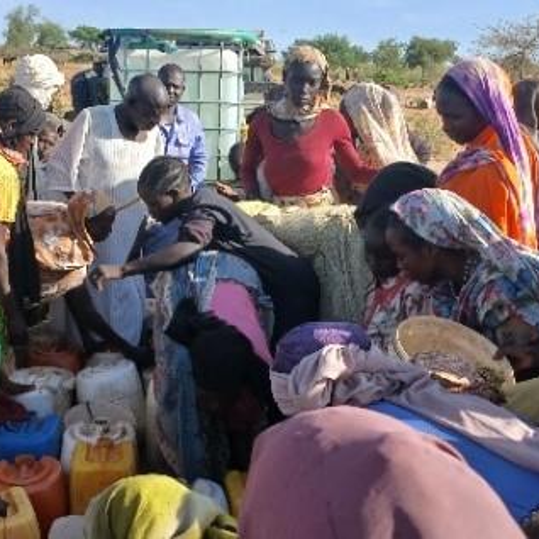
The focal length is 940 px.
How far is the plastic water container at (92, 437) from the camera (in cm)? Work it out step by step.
Edges: (60, 460), (134, 427)
Actual size ~ 35.1 cm
Size in the image = sqrt((134 - 60)**2 + (460 - 427)**2) = 81 px
Depth = focal length * actual size / size in the image = 940 * 35.1 / 81 = 407.3 cm
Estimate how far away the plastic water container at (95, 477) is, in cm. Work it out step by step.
Edges: (81, 441), (81, 514)
Actual size ~ 30.1 cm
Size in the image = 514 - 441 = 73 px
Depth = focal length * actual size / size in the image = 940 * 30.1 / 73 = 387.6 cm
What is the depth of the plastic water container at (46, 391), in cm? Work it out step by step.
Edges: (10, 379), (75, 379)
Actual size ~ 32.0 cm
Size in the image = 75 - 10 = 65 px
Depth = focal length * actual size / size in the image = 940 * 32.0 / 65 = 462.8 cm
